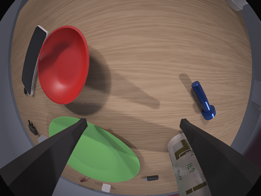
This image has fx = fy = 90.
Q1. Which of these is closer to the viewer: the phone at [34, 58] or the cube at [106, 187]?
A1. The phone

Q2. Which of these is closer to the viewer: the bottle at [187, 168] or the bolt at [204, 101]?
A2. The bottle

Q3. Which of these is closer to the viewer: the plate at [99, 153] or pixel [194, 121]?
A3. Pixel [194, 121]

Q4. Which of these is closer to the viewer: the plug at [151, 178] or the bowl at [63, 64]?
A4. The bowl

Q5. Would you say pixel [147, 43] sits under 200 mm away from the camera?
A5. Yep

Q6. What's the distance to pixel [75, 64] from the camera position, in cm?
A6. 10.7 cm

